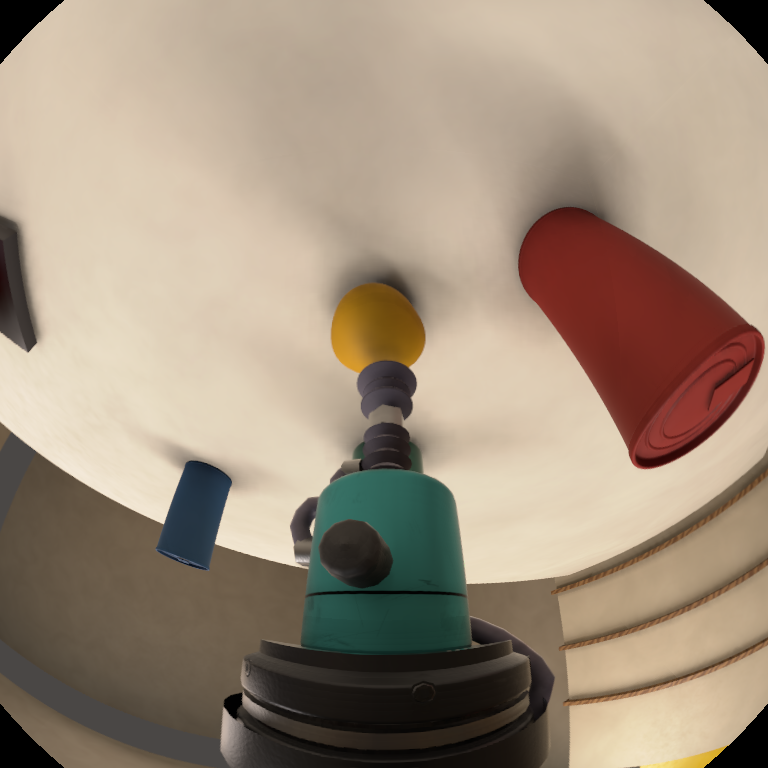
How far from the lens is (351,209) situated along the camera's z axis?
13.4cm

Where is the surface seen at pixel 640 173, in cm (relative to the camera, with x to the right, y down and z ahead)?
(15.0, -12.3, 9.8)

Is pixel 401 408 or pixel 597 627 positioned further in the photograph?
pixel 597 627

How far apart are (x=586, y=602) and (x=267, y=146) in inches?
92.15

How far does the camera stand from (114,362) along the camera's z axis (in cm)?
20.1

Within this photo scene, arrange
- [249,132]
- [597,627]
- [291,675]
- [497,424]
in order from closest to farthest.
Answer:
[291,675] < [249,132] < [497,424] < [597,627]

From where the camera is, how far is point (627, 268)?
0.076m

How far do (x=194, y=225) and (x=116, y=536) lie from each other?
171.64 inches

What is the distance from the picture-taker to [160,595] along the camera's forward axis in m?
2.241

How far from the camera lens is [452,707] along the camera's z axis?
0.078 ft

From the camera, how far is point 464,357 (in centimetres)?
19.9

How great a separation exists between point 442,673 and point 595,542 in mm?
998

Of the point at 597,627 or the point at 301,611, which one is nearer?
the point at 597,627

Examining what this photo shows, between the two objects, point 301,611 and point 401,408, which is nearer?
point 401,408

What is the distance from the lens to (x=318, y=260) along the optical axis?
15.3cm

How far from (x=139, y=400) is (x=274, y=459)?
0.160 meters

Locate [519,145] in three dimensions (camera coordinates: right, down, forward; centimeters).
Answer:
(6.7, -11.7, 10.5)

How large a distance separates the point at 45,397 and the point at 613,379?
608mm

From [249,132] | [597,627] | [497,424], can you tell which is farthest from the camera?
[597,627]

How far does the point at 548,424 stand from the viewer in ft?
0.824

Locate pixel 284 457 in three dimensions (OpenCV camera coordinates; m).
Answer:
(-0.102, 0.075, 0.290)

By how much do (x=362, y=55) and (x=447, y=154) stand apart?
0.066 m

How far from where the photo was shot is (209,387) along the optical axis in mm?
222
